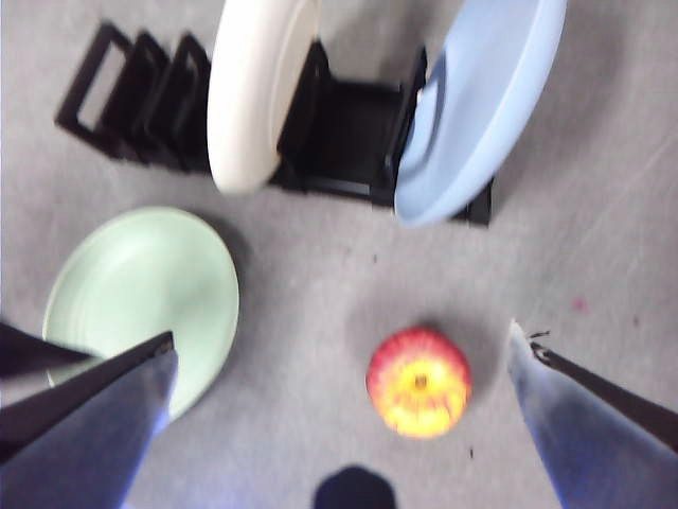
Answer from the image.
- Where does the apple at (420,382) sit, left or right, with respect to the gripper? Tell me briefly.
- In this image, the apple at (420,382) sits on the gripper's right.
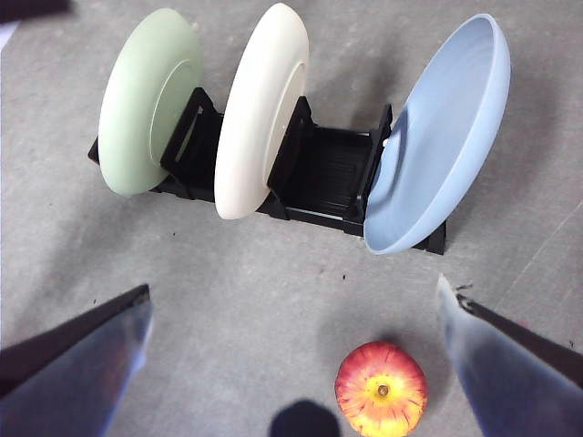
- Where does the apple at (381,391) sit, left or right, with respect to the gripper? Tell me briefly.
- In this image, the apple at (381,391) sits on the gripper's right.
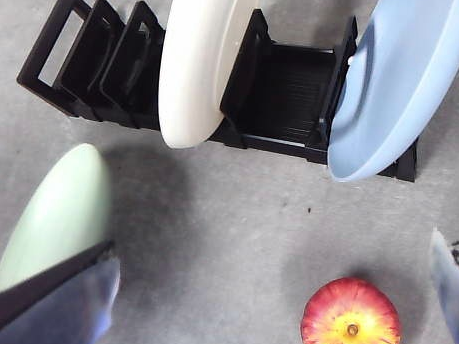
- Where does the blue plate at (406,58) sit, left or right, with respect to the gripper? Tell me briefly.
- In this image, the blue plate at (406,58) sits on the gripper's right.
